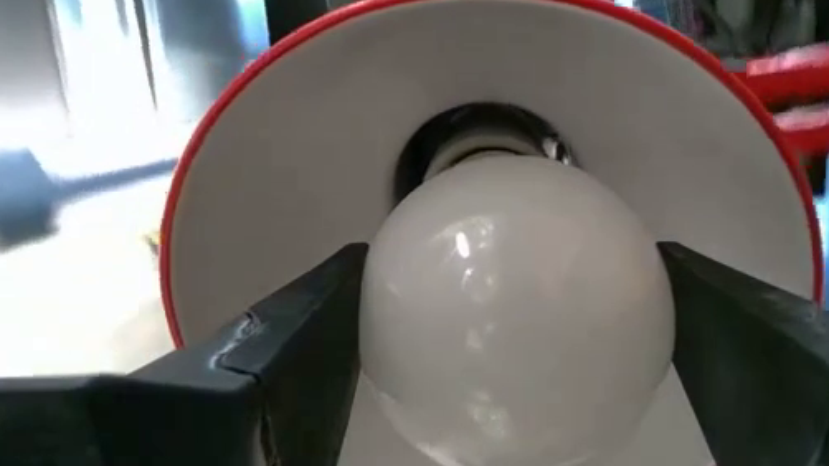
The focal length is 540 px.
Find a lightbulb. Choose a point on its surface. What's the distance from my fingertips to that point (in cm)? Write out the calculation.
Where the fingertips would meet: pixel (518, 264), depth ≈ 10.9 cm
Lightbulb: pixel (516, 304), depth ≈ 8.1 cm
Forward = object depth − fingertip depth = 8.1 − 10.9 = -2.8 cm
Right of the fingertips ≈ -0.3 cm
Down from the fingertips ≈ 0.1 cm
Straight-line distance = √(forward² + right² + down²) = √((-2.8)² + (-0.3)² + 0.1²) = 2.8 cm
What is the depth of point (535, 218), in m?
0.087
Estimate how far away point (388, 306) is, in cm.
8.8
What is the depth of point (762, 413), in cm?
7.1
